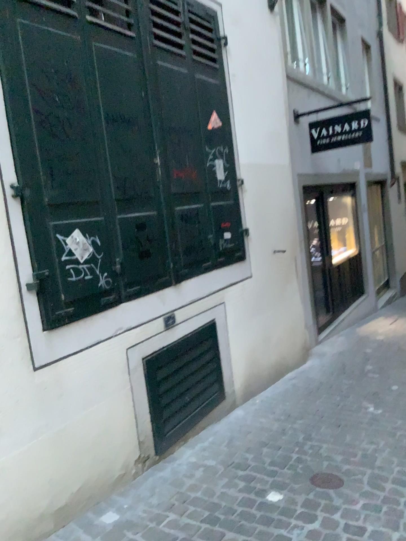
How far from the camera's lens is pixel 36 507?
6.77 feet

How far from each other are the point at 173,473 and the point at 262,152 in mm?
2863

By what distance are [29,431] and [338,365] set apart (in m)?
3.54

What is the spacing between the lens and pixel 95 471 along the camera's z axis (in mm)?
2365

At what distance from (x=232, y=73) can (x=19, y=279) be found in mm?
2676

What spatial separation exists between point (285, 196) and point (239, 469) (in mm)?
2843

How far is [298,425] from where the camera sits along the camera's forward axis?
130 inches

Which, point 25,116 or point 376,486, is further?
point 376,486

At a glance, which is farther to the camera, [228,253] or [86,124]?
[228,253]

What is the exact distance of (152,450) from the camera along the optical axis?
2771 mm

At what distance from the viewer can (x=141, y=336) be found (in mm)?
2748

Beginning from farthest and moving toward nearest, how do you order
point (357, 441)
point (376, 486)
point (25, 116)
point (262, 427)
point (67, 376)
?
point (262, 427), point (357, 441), point (376, 486), point (67, 376), point (25, 116)

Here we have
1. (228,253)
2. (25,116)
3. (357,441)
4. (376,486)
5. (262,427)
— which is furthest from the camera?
(228,253)

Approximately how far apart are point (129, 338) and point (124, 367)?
17cm

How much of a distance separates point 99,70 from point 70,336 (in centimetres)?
145

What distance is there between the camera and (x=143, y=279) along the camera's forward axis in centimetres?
278

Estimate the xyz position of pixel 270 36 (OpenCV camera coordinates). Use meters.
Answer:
(0.69, -2.29, 4.53)

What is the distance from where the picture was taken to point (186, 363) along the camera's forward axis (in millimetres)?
3158

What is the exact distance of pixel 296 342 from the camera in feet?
15.9

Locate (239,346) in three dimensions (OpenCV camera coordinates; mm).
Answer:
(307, 684, 3768)

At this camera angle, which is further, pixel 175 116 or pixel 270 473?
pixel 175 116

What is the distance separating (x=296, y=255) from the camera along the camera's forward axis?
493 centimetres

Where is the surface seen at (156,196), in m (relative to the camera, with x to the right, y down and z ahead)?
(-0.29, -0.44, 2.90)
